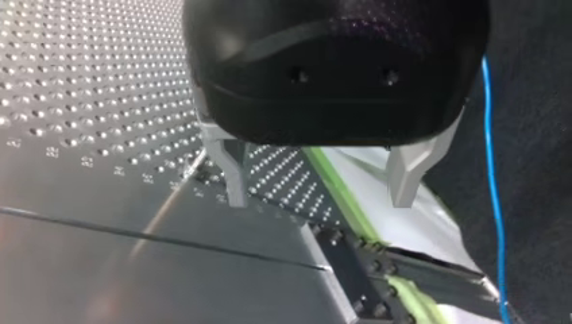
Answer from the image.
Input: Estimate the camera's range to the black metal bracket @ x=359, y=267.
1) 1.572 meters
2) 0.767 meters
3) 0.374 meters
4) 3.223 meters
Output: 3
